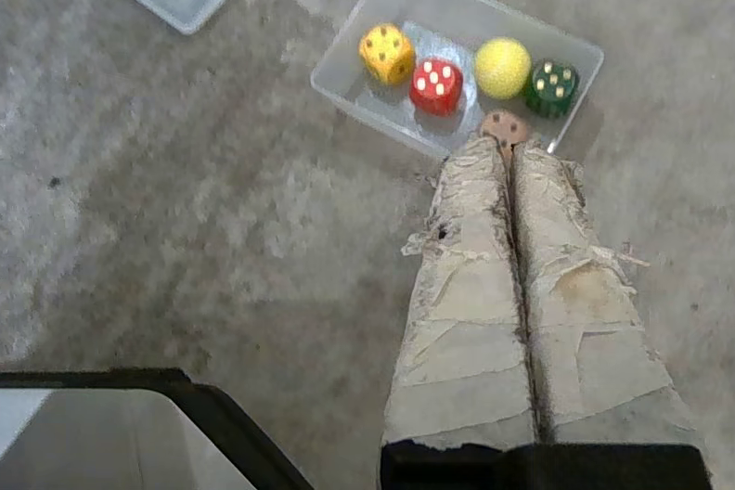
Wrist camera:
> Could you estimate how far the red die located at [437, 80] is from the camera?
64.1cm.
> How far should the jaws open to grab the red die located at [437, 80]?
5.4cm.
